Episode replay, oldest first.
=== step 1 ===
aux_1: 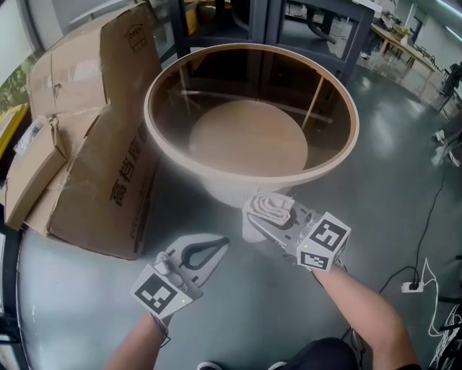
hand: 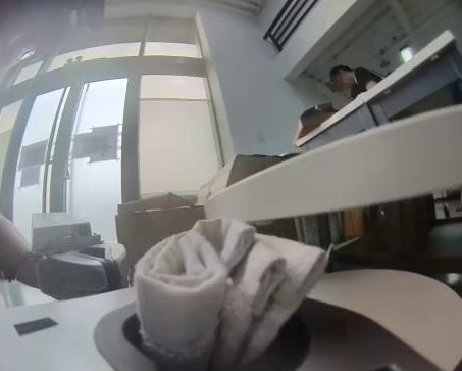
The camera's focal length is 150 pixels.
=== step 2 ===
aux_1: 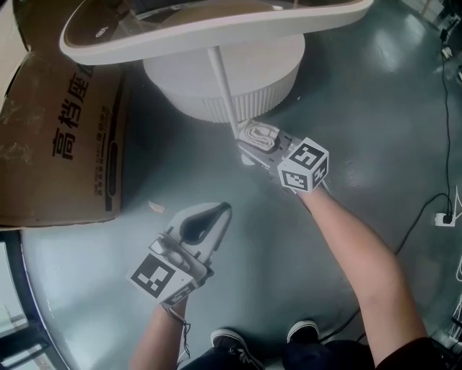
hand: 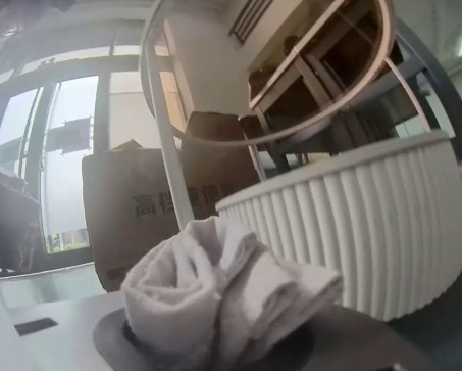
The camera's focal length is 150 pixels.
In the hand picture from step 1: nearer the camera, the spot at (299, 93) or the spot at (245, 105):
the spot at (245, 105)
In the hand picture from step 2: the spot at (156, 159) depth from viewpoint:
0.52 m
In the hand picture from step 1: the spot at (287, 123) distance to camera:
1.95 m
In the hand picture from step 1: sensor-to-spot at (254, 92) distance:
1.88 m
